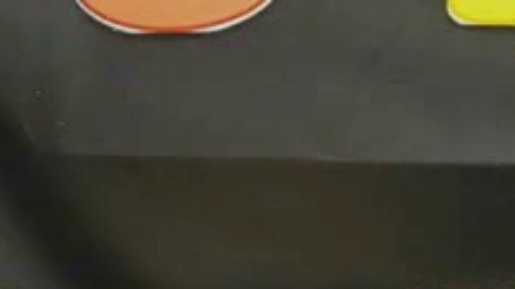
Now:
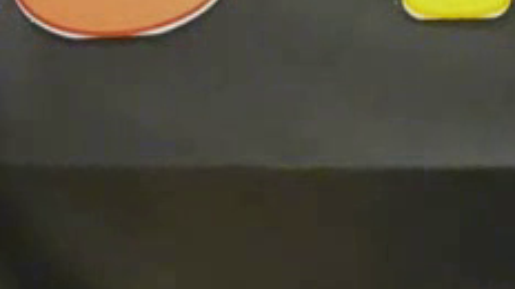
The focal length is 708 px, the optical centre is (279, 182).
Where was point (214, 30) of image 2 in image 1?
[267, 28]
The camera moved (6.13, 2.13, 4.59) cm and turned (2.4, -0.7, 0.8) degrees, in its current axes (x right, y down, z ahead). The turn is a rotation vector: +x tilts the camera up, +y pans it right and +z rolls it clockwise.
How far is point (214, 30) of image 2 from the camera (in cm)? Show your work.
Match in image 1: (267, 28)
Lens distortion: too large to triangulate
Depth ≈ 69.7 cm
